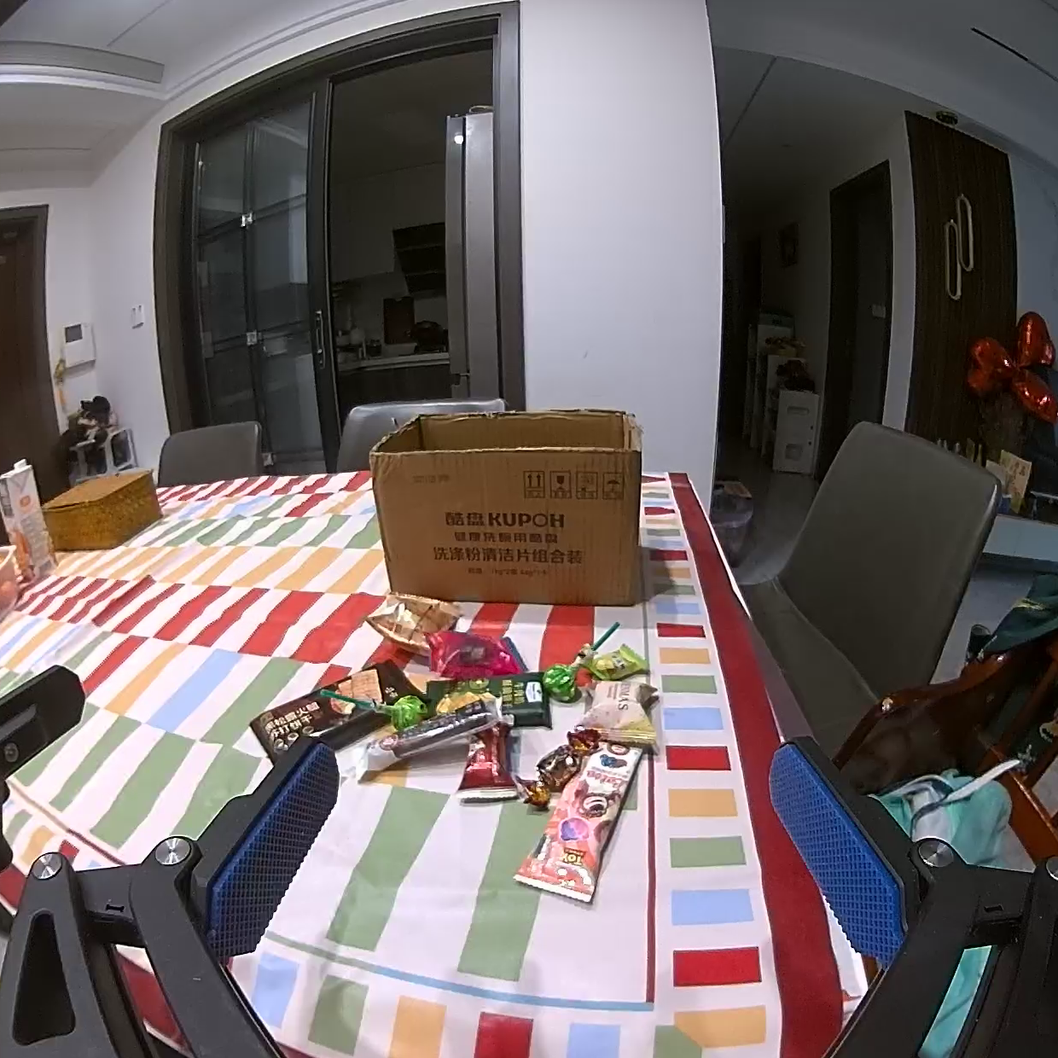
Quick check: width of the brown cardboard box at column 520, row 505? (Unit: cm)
22.8

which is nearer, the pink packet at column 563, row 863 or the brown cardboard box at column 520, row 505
pink packet

